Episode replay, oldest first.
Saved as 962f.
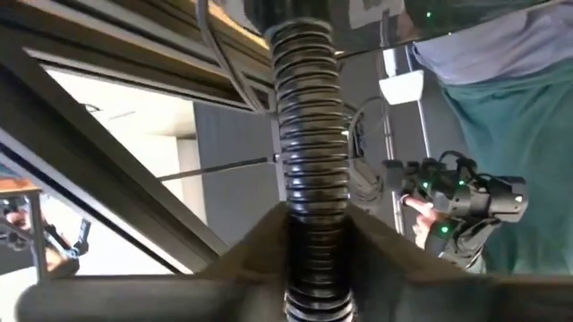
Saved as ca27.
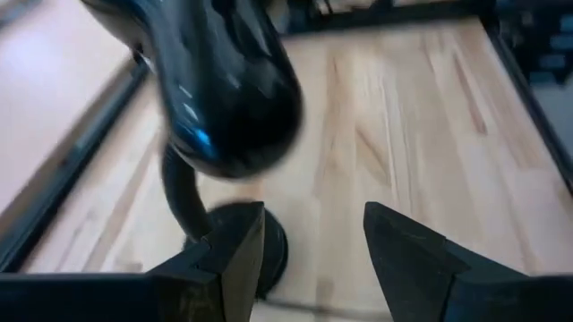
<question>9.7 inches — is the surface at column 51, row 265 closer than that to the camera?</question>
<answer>Nope</answer>
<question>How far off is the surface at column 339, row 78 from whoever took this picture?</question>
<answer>22.3 inches</answer>
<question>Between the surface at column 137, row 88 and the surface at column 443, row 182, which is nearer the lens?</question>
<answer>The surface at column 443, row 182</answer>
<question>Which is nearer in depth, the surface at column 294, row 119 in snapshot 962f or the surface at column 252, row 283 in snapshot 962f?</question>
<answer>The surface at column 252, row 283 in snapshot 962f</answer>
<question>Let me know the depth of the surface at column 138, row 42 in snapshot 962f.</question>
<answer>5.8 inches</answer>
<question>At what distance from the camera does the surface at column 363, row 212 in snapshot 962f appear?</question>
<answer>3.7 inches</answer>
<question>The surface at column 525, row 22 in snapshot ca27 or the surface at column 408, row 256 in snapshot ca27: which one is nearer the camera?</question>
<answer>The surface at column 408, row 256 in snapshot ca27</answer>
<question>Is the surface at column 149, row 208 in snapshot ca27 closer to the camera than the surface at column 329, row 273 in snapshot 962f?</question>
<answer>Nope</answer>
